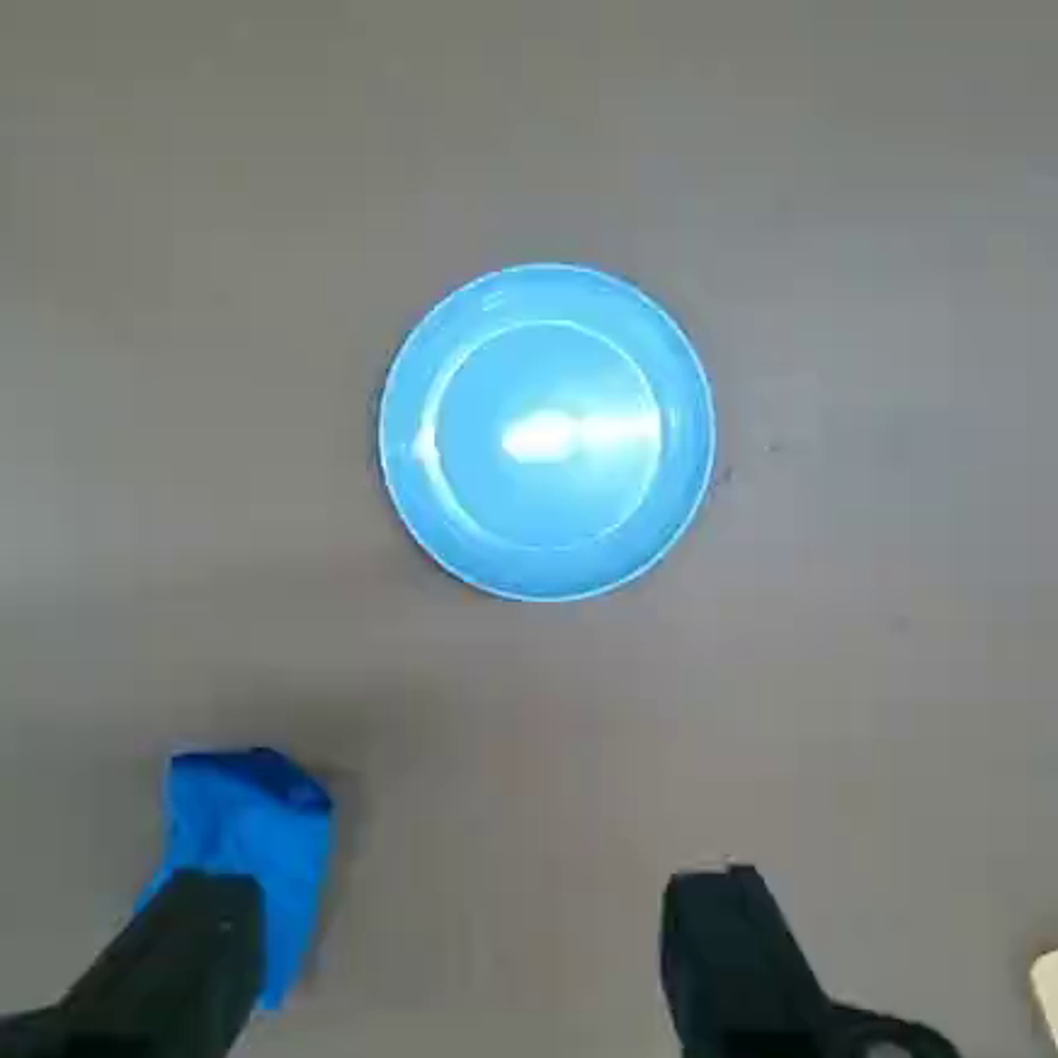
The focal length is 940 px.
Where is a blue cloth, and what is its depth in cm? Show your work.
Location: (243, 811)
Edge pixels: (163, 857), (322, 890)
Apparent span = √((322 − 163)² + (890 − 857)²) = 162 px
Physical span ≈ 9.7 cm
Depth = focal length × physical span / apparent span = 940 × 9.7 / 162 = 56.3 cm
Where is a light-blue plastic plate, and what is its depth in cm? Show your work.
Location: (547, 435)
Edge pixels: (545, 265), (545, 600)
Apparent span = 600 − 265 = 335 px
Physical span ≈ 19.7 cm
Depth = focal length × physical span / apparent span = 940 × 19.7 / 335 = 55.3 cm
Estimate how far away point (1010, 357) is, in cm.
57.4
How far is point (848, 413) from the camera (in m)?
0.578
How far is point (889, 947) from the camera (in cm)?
61.4
